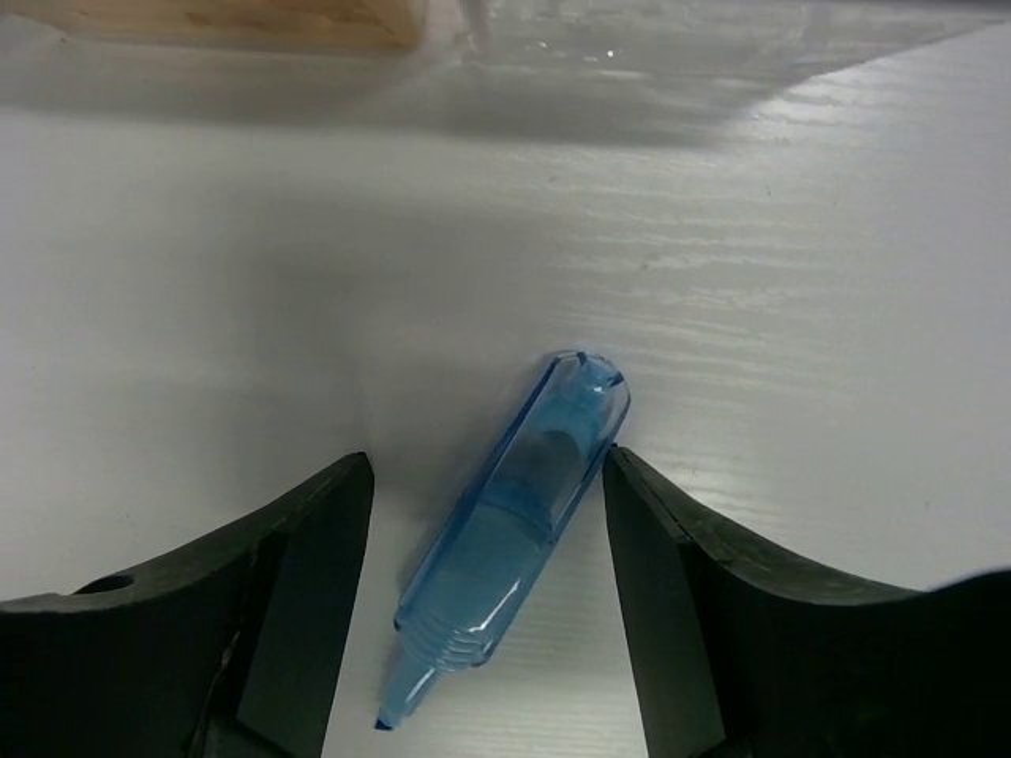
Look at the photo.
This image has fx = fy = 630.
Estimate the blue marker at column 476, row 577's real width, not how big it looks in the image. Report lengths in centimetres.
2.6 cm or so.
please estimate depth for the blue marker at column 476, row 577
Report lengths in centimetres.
Its depth is about 15.1 cm.
